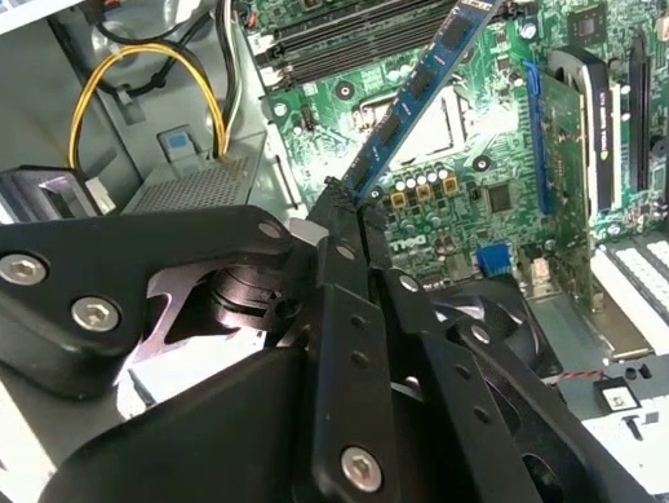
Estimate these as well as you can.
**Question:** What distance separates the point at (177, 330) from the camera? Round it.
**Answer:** 10 cm.

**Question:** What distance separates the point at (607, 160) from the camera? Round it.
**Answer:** 28 cm.

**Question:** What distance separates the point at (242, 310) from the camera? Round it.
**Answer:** 11 cm.

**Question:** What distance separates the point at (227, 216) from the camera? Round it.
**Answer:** 11 cm.

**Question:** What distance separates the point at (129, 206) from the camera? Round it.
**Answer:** 31 cm.

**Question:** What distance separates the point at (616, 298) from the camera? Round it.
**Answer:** 34 cm.

